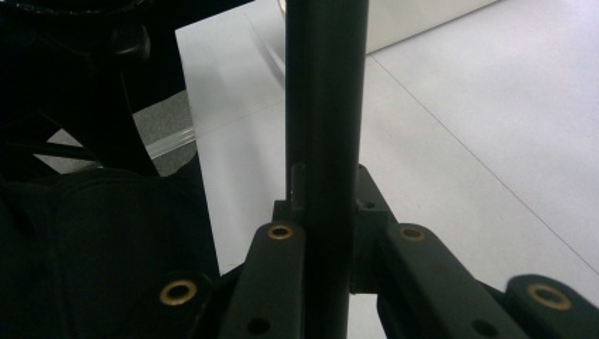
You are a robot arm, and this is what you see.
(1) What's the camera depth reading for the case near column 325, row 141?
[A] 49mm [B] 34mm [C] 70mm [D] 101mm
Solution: C
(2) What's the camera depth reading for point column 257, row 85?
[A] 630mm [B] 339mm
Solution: B
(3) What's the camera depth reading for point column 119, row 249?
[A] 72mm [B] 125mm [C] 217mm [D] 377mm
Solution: C
